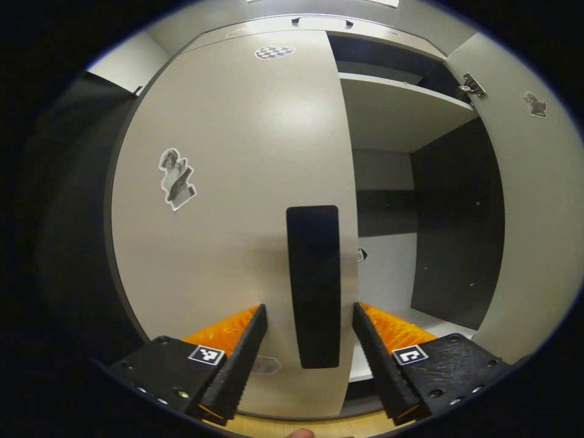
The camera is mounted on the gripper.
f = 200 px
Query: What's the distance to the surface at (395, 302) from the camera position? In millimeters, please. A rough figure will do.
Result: 406 mm or so.
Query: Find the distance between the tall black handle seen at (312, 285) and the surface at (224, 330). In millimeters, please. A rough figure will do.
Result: They're about 68 mm apart.
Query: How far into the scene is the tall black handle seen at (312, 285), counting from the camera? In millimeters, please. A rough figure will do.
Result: Approximately 117 mm.
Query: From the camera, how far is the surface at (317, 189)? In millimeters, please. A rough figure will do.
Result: I'd say 132 mm.
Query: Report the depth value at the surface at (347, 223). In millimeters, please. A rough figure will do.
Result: It's about 129 mm away.
